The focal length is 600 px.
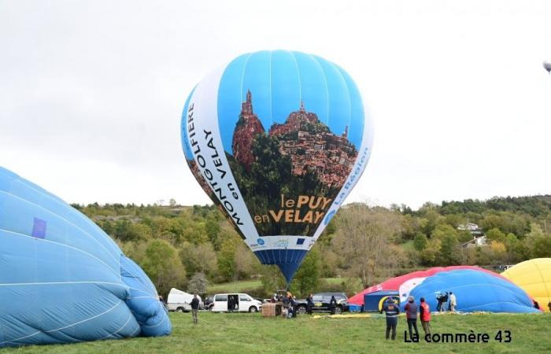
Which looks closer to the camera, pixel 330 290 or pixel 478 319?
pixel 478 319

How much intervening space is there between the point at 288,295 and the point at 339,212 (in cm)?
2650

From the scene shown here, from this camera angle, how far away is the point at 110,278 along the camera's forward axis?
1242cm

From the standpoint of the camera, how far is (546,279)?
2380 cm

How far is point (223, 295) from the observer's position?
31562 millimetres

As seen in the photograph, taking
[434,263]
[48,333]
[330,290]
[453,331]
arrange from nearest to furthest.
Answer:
[48,333] < [453,331] < [330,290] < [434,263]

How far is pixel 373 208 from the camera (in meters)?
50.8

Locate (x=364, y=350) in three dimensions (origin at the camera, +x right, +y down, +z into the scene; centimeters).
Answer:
(177, 346, 1190)

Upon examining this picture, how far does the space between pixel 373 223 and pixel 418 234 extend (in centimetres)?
3298

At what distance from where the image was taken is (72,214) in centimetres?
1284

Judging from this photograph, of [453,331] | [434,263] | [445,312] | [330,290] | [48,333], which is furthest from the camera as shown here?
[434,263]

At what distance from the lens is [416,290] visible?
2131cm

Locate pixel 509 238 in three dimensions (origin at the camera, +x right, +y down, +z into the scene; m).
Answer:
(27.33, 7.21, 69.56)

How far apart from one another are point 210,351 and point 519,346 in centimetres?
625

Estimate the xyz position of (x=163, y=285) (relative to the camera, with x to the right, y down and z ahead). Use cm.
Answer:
(-1038, 1009, 5516)

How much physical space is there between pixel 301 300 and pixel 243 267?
1318 inches

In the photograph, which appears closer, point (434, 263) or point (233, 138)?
point (233, 138)

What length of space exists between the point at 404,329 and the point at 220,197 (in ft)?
29.8

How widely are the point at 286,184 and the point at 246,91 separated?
365 cm

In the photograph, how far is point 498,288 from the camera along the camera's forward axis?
20672 mm

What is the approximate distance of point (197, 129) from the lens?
22.3 metres

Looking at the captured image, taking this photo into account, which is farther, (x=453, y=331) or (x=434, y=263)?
(x=434, y=263)

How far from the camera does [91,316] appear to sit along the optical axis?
38.8ft
